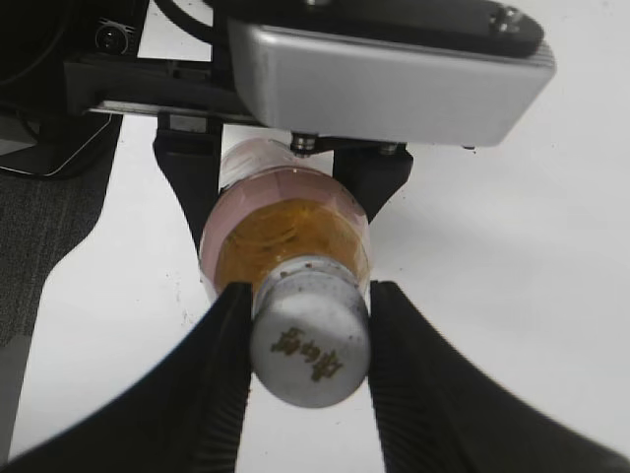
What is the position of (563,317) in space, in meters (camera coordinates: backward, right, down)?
(-0.379, 0.191, 0.077)

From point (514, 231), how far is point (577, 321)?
0.095 m

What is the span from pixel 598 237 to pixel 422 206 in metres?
0.141

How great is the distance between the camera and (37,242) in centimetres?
102.2

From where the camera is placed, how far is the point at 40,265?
103.2 cm

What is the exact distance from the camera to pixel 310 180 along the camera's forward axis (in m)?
0.170

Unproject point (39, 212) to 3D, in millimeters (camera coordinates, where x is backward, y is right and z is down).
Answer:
(-1010, -576, -12)

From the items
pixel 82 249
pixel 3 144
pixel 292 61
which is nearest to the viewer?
pixel 292 61

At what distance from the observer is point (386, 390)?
0.099m

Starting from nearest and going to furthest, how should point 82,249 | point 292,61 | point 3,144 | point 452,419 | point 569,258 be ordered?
point 452,419 < point 292,61 < point 82,249 < point 569,258 < point 3,144

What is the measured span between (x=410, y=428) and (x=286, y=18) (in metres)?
0.079

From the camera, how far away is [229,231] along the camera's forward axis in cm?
15.4

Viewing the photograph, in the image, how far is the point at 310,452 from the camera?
14.60 inches

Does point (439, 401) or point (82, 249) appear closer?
point (439, 401)

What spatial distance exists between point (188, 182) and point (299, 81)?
0.092 m

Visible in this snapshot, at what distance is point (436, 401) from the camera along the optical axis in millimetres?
71

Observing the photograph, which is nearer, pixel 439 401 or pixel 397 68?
pixel 439 401

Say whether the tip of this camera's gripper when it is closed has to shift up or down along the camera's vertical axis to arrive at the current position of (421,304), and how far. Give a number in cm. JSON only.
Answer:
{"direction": "down", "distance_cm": 3.8}

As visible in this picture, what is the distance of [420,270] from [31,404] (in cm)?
28.6

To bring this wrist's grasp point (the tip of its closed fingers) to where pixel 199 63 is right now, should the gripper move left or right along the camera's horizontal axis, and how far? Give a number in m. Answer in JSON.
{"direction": "left", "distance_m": 0.043}

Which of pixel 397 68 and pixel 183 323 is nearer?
pixel 397 68

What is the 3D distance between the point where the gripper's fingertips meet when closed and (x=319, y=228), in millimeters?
36

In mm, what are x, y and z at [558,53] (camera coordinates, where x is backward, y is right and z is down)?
(-336, 166, -113)

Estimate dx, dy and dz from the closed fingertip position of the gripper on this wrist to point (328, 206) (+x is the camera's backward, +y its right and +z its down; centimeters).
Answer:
(-3.6, 0.5, -2.9)

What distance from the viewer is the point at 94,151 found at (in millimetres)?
969

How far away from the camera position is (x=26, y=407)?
33.2 cm
